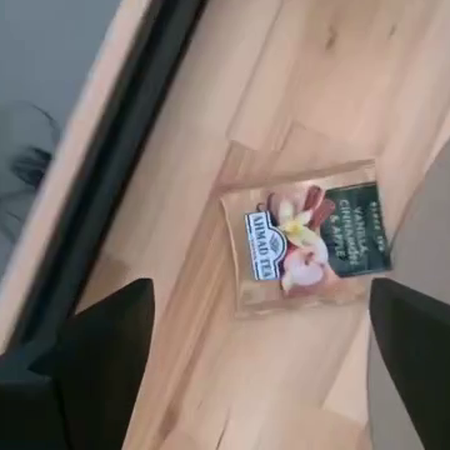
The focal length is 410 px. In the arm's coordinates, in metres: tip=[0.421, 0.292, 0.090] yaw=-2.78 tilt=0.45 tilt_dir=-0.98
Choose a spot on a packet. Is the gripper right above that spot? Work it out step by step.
Packet: pixel (311, 234)
Spot straight below the gripper: (269, 283)
Offset right in the picture ≈ 0.020 m
Offset up in the picture ≈ 0.024 m
Picture right, in the arm's axes = (cos(yaw), sin(yaw)) = (cos(-2.78), sin(-2.78)) = (-0.935, -0.354)
Picture up, in the arm's axes = (-sin(yaw), cos(yaw)) = (0.354, -0.935)
Move = offset right × picture right + offset up × picture up = 0.020 × (-0.935, -0.354) + 0.024 × (0.354, -0.935) = (-0.010, -0.030) m
Target = tip + move = (0.421, 0.292) + (-0.010, -0.030) = (0.411, 0.262) m
Distance to move = √((-0.010)² + (-0.030)²) = 0.032 m
Lined up (within 0.02 m)? 0.032 ≥ 0.02, so no
